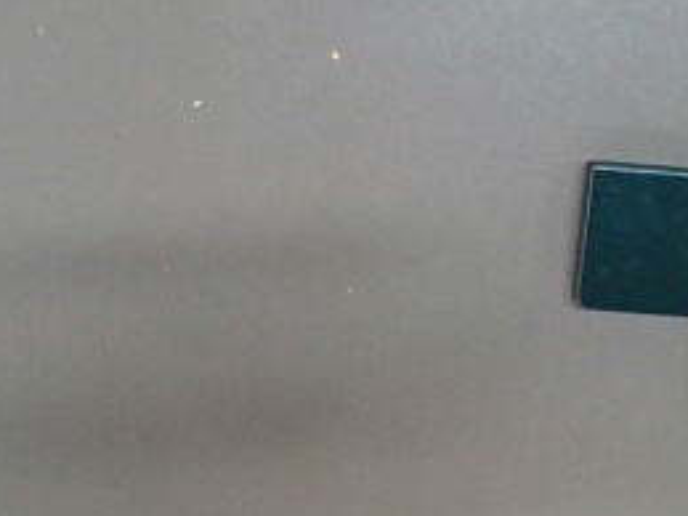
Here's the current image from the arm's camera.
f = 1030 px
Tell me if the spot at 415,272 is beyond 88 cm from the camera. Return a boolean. False
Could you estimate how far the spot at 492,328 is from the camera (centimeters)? 60.4 cm
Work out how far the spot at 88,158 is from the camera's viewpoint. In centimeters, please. 60.9 cm
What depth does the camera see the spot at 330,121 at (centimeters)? 59.2 cm
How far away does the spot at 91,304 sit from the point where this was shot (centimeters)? 62.5 cm
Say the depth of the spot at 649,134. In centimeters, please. 57.7 cm
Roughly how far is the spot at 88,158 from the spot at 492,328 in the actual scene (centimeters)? 25.7 cm
